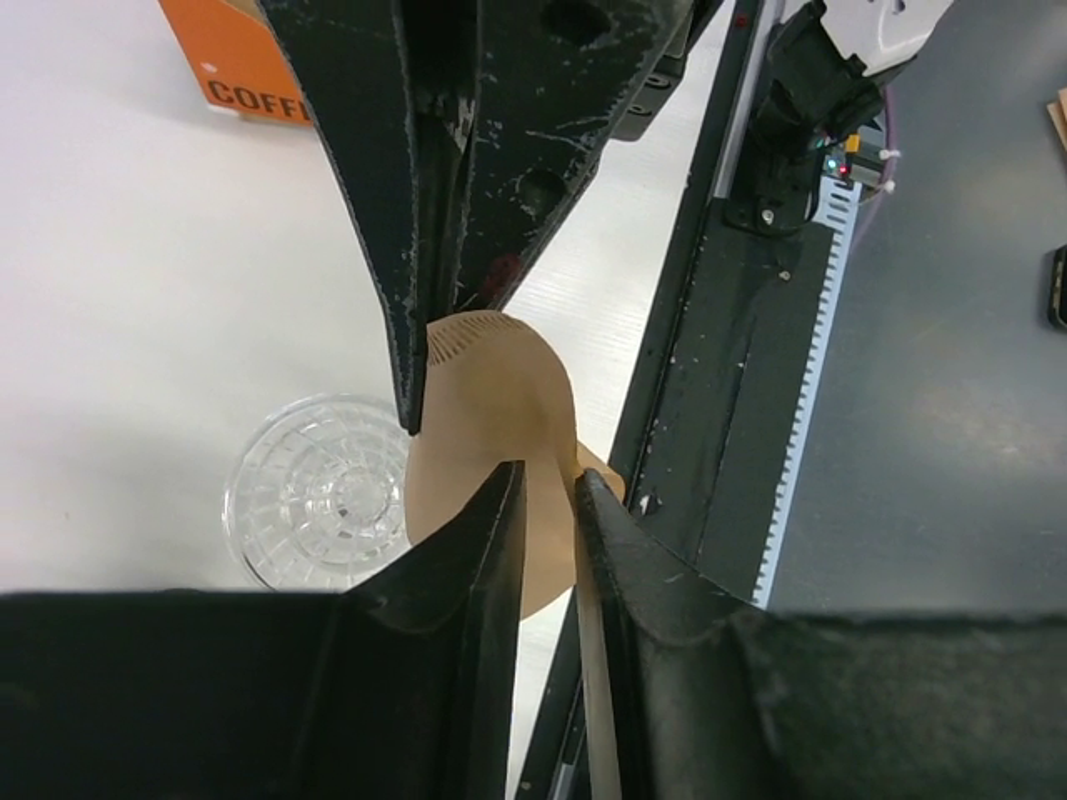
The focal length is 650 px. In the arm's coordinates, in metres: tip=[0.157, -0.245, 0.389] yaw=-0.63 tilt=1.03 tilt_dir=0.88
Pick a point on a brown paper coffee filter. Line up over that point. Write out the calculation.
Brown paper coffee filter: pixel (497, 404)
Spot straight below the gripper: (546, 484)
Offset right in the image ≈ -0.012 m
Offset up in the image ≈ 0.018 m
Image right, in the arm's axes = (cos(yaw), sin(yaw)) = (cos(-0.63), sin(-0.63)) = (0.808, -0.589)
Image up, in the arm's axes = (-sin(yaw), cos(yaw)) = (0.589, 0.808)
Move = offset right × image right + offset up × image up = -0.012 × (0.808, -0.589) + 0.018 × (0.589, 0.808) = (0.001, 0.022) m
Target = tip + move = (0.157, -0.245) + (0.001, 0.022) = (0.158, -0.223) m
Length of the move = √(0.001² + 0.022²) = 0.022 m
Lined up already (within 0.02 m)? 0.022 ≥ 0.02, so no
